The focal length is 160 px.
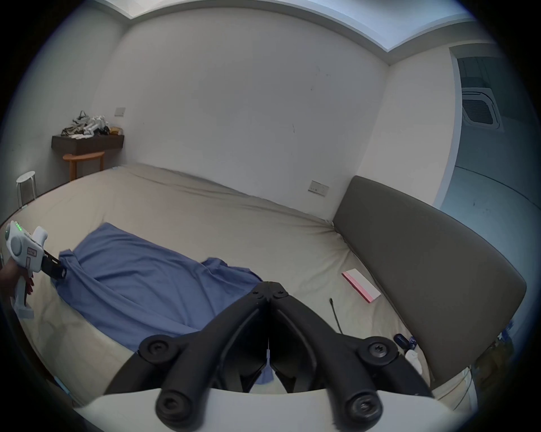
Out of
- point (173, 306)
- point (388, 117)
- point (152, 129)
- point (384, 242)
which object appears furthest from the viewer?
point (152, 129)

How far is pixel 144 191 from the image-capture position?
2.458 feet

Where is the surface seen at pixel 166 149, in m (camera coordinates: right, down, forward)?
(-0.927, -0.595, 1.138)

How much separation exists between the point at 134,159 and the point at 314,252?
5.826 feet

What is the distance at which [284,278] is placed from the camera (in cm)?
57.3

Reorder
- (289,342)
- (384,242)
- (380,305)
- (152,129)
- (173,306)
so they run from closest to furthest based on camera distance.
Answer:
1. (289,342)
2. (173,306)
3. (380,305)
4. (384,242)
5. (152,129)

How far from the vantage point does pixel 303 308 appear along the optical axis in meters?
0.075

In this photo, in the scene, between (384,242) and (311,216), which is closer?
(384,242)

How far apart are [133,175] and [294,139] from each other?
129.1 centimetres

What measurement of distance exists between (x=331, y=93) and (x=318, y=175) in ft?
2.459

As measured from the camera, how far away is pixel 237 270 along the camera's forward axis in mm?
493

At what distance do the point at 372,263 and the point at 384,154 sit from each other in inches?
32.38

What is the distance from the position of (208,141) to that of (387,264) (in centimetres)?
150.9

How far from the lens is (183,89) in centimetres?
93.6

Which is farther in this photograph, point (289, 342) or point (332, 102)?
point (332, 102)

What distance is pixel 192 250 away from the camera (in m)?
0.529

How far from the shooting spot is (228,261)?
553mm

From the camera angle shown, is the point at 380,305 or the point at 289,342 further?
the point at 380,305

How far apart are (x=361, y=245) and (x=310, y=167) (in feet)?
2.429

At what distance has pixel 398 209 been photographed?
0.717 m

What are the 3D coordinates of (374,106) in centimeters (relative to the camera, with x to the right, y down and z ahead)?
(96.0, -102.3, 103.7)

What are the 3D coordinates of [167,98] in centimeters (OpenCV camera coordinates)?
(-90.9, -103.8, 94.9)

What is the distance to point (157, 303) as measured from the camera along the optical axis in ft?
0.975
